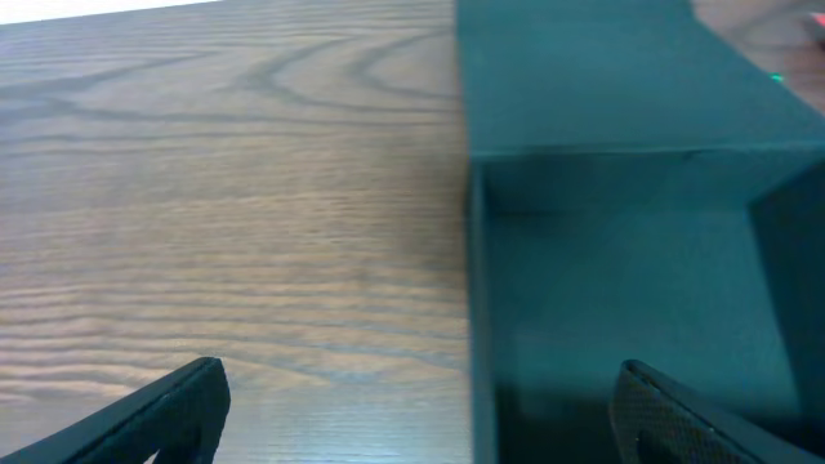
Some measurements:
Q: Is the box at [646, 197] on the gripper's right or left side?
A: right
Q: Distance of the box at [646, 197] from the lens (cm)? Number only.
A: 28.2
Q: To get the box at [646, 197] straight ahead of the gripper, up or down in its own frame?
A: down
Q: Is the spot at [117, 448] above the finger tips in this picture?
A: no
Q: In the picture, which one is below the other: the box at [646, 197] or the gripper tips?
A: the gripper tips
